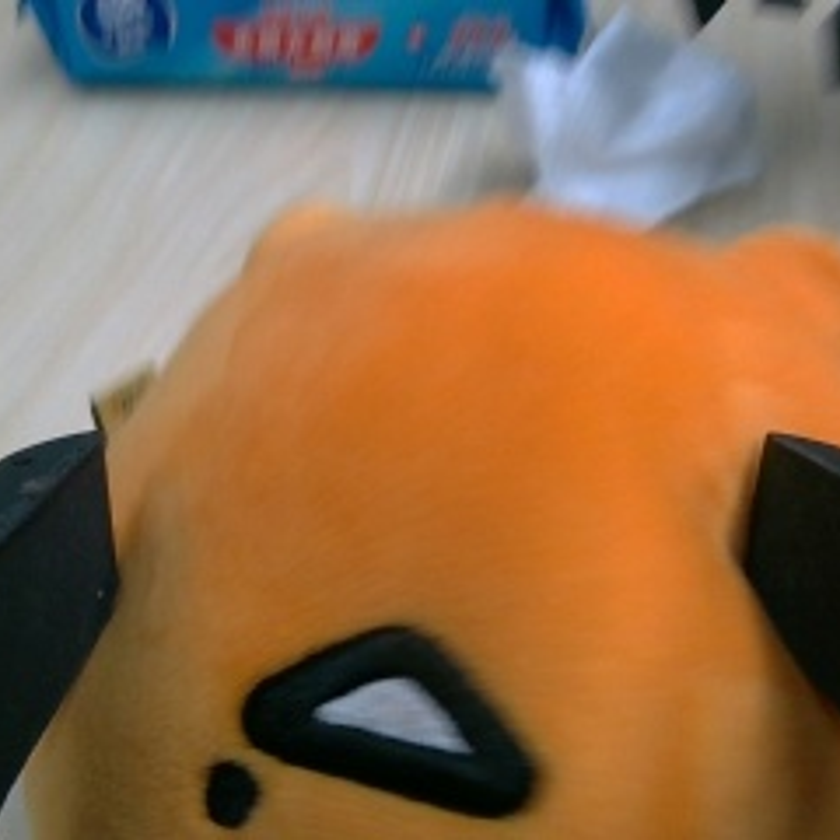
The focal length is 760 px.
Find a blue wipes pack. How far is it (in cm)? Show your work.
Position in the image: (281, 43)
Edges: (50, 43), (579, 43)
Apparent span = 579 − 50 = 529 px
Real span ≈ 19.8 cm
Depth = focal length × real span / apparent span = 760 × 19.8 / 529 = 28.4 cm
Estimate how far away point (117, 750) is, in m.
0.092
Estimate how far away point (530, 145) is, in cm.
23.3
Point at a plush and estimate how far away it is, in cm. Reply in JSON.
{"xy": [439, 642], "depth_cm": 8.8}
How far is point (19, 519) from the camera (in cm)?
7.1
